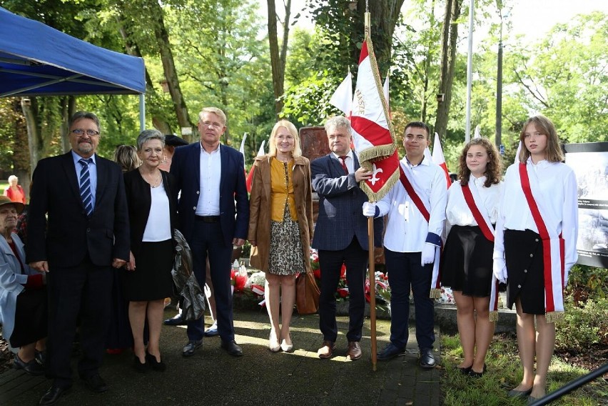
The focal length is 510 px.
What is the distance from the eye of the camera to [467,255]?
4000 mm

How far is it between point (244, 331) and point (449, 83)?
12894 millimetres

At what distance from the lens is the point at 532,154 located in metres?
3.72

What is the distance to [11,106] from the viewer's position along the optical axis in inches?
1067

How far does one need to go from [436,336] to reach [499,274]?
167cm

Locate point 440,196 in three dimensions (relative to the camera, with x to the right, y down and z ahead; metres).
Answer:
(1.13, -0.06, 4.21)

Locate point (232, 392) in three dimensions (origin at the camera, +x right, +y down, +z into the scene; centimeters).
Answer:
(-54, 143, 383)

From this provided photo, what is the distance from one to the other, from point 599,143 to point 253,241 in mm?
3303

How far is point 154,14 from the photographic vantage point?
14.1m

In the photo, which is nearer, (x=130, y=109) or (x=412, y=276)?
(x=412, y=276)

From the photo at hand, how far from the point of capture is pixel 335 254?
4.42 meters

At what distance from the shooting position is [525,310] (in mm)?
3648

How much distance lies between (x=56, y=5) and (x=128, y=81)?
1307cm

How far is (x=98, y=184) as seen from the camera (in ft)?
12.6

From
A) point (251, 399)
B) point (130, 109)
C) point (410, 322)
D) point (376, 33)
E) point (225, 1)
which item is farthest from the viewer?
point (130, 109)

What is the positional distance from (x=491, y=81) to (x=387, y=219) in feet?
101

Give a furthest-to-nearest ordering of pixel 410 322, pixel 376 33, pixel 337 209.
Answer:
pixel 376 33
pixel 410 322
pixel 337 209

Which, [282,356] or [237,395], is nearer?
[237,395]

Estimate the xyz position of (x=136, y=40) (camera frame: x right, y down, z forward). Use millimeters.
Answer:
(-4794, -4651, 14516)

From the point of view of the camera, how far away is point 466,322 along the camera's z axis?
416 cm

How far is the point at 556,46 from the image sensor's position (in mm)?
26203

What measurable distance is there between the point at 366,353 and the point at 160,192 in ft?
7.68

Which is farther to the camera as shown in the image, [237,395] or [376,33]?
[376,33]
